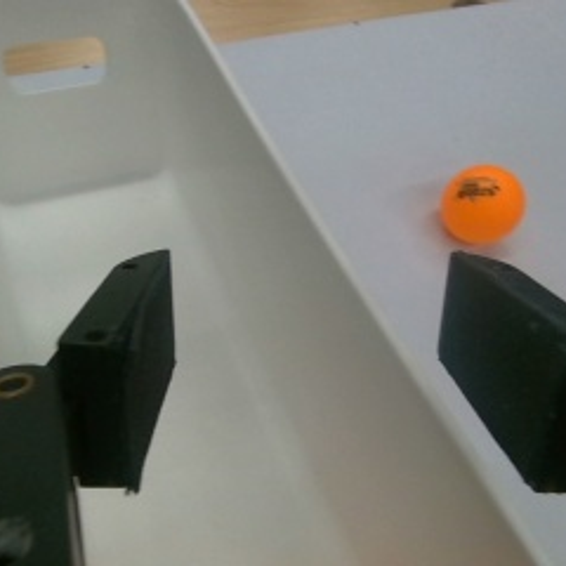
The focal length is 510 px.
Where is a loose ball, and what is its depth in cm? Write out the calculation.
Location: (482, 203)
Edge pixels: (444, 205), (524, 205)
Span in the image = 524 − 444 = 80 px
Actual span ≈ 3.8 cm
Distance from the camera = focal length × actual span / span in the image = 510 × 3.8 / 80 = 24.2 cm
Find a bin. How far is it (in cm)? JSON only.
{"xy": [50, 130], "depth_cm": 23.1}
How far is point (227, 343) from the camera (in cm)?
22.2
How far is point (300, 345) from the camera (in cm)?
17.7
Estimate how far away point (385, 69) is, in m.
0.354
